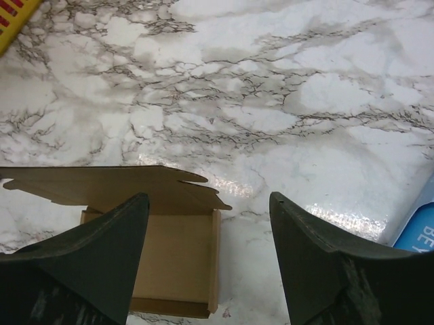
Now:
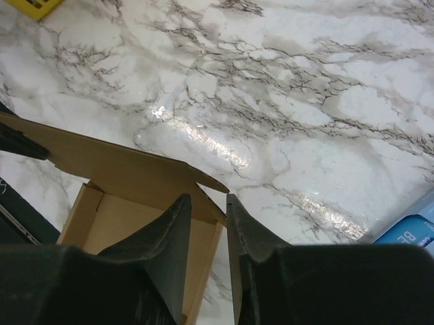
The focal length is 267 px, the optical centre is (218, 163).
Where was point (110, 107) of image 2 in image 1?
hidden
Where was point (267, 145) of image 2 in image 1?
[234, 166]
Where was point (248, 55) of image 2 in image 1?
[190, 75]
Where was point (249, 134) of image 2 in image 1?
[211, 159]
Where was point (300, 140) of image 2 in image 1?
[269, 150]
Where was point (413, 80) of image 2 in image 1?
[374, 52]
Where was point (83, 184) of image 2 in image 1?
moved
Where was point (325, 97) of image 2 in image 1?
[284, 95]
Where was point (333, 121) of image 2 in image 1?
[301, 119]
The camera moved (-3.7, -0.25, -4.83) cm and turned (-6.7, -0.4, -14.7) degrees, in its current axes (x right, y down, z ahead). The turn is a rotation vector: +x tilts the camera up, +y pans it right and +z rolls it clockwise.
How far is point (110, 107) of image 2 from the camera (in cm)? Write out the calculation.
In image 1: hidden, so can't triangulate
Depth by eye ≈ 35.4 cm
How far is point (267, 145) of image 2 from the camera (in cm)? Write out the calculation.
In image 1: (234, 166)
Lens distortion: small
With the camera's turn undone = (234, 166) rotated by (6.7, 0.4, 14.7) degrees = (239, 139)
Shift in x = 239 − 267 = -28 px
Pixels from centre = 239 − 218 = 21 px
Depth = (focal length × move right − pixels from centre × move ahead) ÷ shift = (267 × (-3.7) − 21 × (-4.83)) ÷ (-28) = (-987.9 − (-101.43)) ÷ (-28) = -886.47 ÷ (-28) = 31.7 cm
